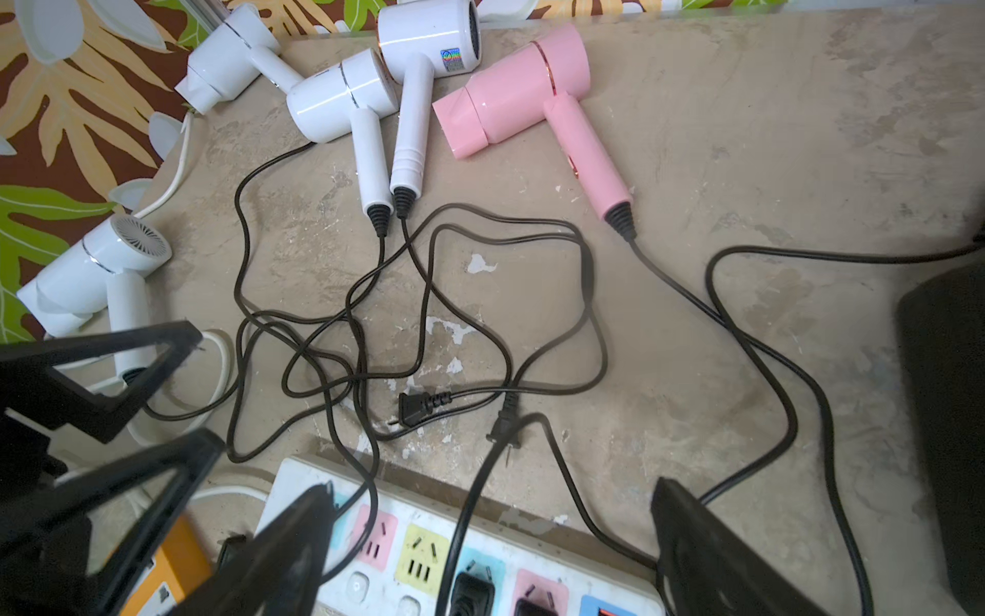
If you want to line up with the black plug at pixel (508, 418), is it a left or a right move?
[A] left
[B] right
B
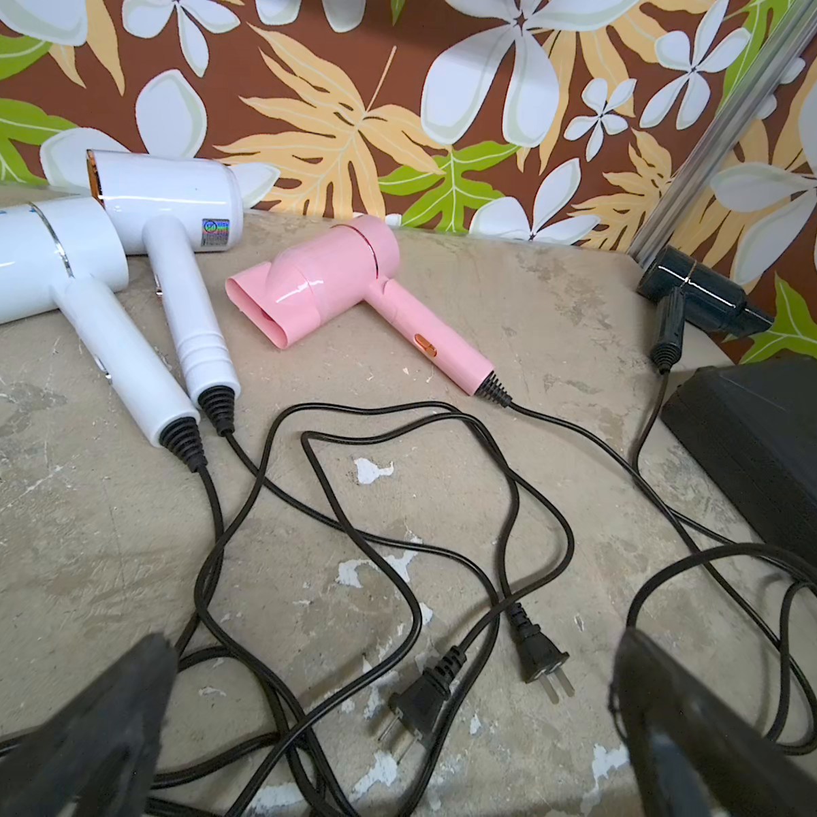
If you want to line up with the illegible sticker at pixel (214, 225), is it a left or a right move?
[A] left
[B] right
A
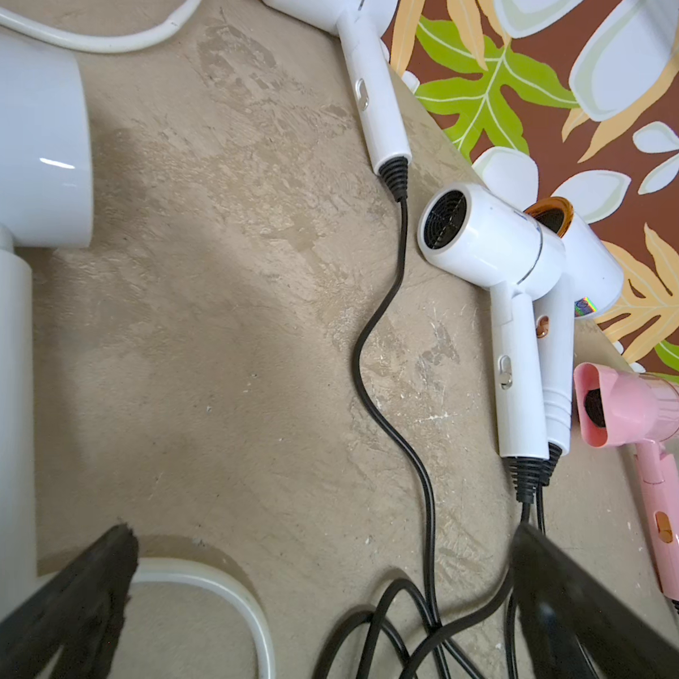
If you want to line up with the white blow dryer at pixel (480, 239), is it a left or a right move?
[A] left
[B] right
B
